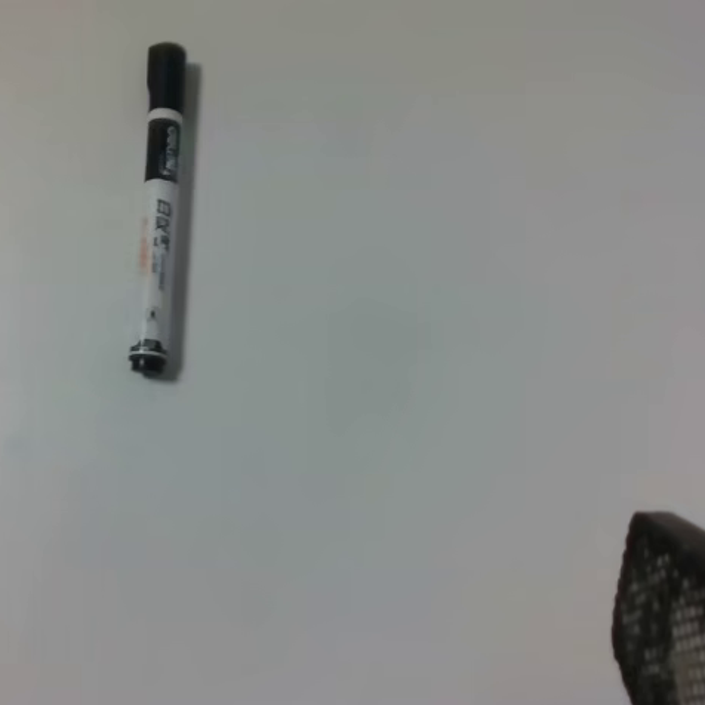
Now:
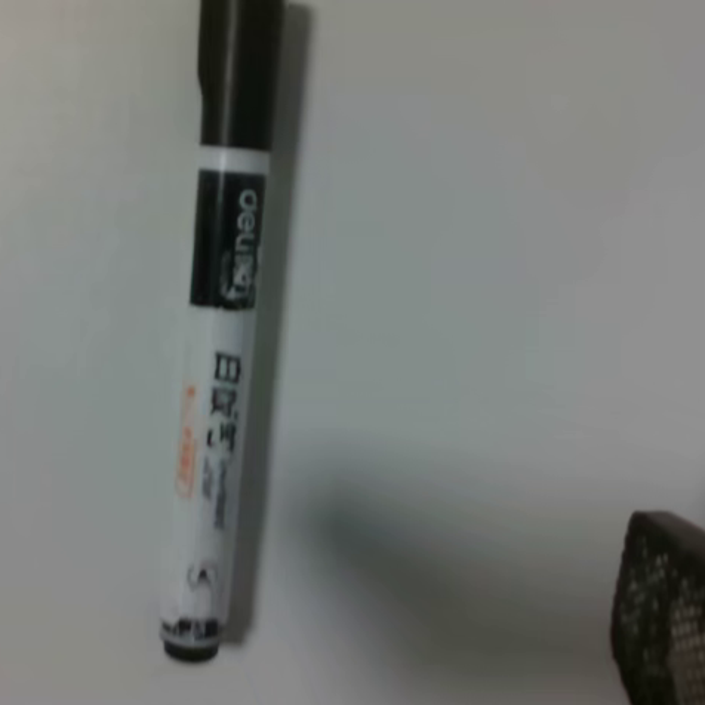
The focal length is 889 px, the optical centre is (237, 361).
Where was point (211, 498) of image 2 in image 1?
[156, 273]
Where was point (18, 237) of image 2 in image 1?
[55, 170]
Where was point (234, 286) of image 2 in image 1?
[166, 169]
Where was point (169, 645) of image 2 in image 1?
[134, 358]
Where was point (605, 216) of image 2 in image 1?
[348, 148]
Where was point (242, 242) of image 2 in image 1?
[169, 149]
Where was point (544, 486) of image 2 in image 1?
[335, 279]
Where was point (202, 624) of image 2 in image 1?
[153, 342]
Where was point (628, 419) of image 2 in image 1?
[374, 242]
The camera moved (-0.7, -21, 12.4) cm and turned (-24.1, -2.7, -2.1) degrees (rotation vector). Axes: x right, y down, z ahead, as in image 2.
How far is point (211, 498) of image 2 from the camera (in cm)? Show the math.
Match in image 1: (156, 273)
Lens distortion: small
Corrected for the turn = (156, 273) rotated by (24.1, 2.7, 2.1) degrees = (201, -149)
Shift in y = -149 − 498 = -647 px
Pixels from centre = -149 − 361 = -510 px
Depth = (focal length × move down − pixels from centre × move ahead) ÷ shift = (889 × (-21) − (-510) × 12.4) ÷ (-647) = (-18669 − (-6324)) ÷ (-647) = -12345 ÷ (-647) = 19.1 cm
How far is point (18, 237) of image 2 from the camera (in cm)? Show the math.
Match in image 1: (55, 170)
Lens distortion: small
Corrected for the turn = (55, 170) rotated by (24.1, 2.7, 2.1) degrees = (81, -294)
Shift in y = -294 − 237 = -531 px
Pixels from centre = -294 − 361 = -655 px
Depth = (focal length × move down − pixels from centre × move ahead) ÷ shift = (889 × (-21) − (-655) × 12.4) ÷ (-531) = (-18669 − (-8122)) ÷ (-531) = -10547 ÷ (-531) = 19.9 cm
